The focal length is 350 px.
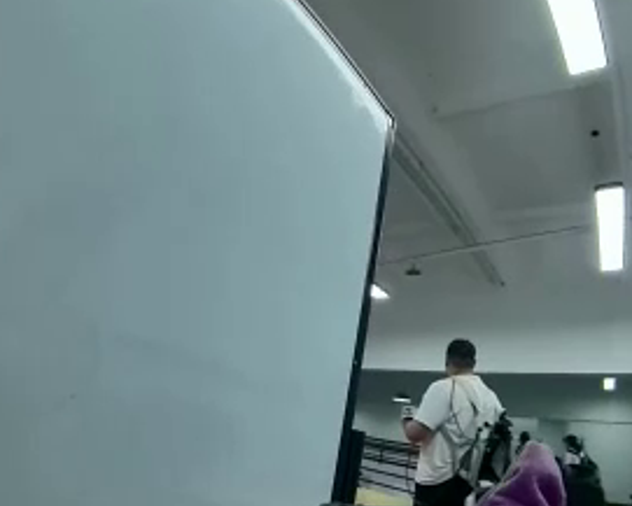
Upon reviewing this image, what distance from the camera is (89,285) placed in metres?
0.242

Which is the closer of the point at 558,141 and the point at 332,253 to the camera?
the point at 332,253

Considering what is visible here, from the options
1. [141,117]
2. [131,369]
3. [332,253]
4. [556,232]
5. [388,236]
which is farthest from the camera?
[388,236]

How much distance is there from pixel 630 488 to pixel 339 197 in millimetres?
5331

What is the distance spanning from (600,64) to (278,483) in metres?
2.044

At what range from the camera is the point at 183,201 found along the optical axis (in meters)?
0.315

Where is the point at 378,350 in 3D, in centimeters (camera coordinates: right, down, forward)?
(97.1, 149.4, 518.4)

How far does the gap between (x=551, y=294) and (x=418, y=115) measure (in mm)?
2905

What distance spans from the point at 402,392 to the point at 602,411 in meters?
2.840

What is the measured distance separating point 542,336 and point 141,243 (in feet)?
15.233

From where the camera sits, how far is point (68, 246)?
23.5 centimetres

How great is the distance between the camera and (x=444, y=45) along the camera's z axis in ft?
6.973

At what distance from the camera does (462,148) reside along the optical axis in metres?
2.829

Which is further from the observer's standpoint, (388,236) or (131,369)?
(388,236)

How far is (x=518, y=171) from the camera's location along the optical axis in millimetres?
2837

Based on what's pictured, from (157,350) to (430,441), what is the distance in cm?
188.1

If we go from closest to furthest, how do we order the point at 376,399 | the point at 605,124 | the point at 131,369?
the point at 131,369, the point at 605,124, the point at 376,399

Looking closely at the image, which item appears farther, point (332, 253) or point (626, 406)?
point (626, 406)

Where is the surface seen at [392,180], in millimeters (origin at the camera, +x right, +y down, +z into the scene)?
(748, -726, 3456)

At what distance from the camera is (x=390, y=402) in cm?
496.9

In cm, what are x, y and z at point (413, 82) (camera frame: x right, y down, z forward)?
(68.0, -124.4, 243.7)

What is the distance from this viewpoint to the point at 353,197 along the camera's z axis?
0.523 m

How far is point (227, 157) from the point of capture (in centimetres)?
36.1
